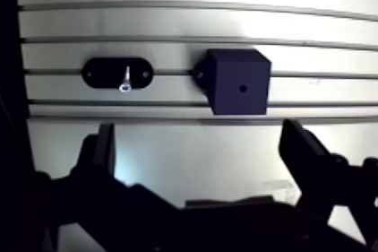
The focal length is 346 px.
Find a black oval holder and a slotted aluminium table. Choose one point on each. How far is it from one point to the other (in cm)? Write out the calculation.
Black oval holder: at (116, 73), depth ≈ 49.5 cm
Slotted aluminium table: at (209, 0), depth ≈ 46.8 cm
Gap in the image plane ≈ 16.6 cm
Depth gap = 49.5 − 46.8 = 2.7 cm
Total distance = √(gap in the image plane² + depth gap²) = √(16.6² + 2.7²) = 16.8 cm
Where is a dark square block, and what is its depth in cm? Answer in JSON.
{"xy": [237, 81], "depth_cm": 43.4}
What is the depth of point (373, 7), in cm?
44.8
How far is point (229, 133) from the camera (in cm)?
52.5
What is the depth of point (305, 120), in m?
0.52
